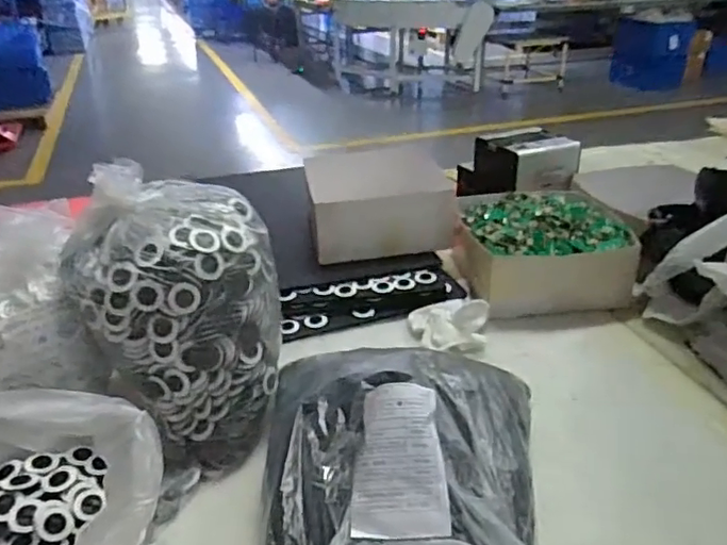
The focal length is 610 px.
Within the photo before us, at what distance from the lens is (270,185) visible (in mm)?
1043

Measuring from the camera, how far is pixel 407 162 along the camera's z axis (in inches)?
40.85

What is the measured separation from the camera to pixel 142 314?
1.701 ft

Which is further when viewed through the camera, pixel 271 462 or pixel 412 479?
pixel 271 462

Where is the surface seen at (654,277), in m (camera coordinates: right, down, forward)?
(0.366, 0.006, 0.765)

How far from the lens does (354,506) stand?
1.459 ft

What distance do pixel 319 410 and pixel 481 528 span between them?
0.544 ft

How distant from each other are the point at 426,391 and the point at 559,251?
0.381 m

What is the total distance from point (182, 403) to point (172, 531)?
4.24 inches

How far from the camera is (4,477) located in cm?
51.2

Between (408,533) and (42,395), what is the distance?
0.925 feet

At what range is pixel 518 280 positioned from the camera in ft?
2.542

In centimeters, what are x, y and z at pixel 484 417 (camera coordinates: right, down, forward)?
(10.5, 12.6, 52.4)

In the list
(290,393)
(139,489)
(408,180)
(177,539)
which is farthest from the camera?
(408,180)

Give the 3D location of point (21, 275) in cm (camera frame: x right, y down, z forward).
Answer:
(-31.8, 0.2, 56.4)

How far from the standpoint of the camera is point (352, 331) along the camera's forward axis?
780mm

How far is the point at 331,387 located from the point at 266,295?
0.372 ft

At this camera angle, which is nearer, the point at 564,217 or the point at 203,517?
the point at 203,517

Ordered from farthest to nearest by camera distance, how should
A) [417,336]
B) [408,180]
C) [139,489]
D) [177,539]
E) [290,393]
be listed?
[408,180] → [417,336] → [290,393] → [177,539] → [139,489]

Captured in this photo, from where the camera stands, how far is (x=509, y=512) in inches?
18.14

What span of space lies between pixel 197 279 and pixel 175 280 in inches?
0.74

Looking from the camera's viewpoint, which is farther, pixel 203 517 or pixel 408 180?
pixel 408 180

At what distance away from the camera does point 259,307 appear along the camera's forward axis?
0.573 m
